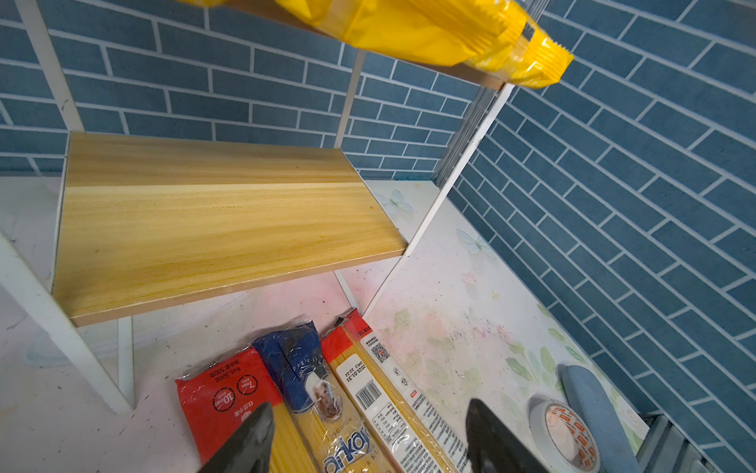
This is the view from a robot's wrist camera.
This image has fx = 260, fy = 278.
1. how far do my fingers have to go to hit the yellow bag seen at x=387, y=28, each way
0.7 cm right, then 11.3 cm up, then 6.0 cm forward
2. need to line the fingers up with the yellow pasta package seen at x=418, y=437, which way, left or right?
Right
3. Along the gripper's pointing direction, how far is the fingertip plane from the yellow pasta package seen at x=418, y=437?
12.3 cm
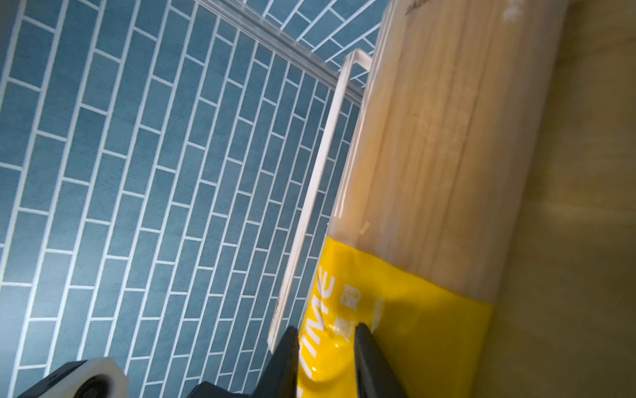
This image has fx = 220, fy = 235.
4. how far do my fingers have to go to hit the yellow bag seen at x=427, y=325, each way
3.7 cm right, then 1.8 cm up, then 1.0 cm back
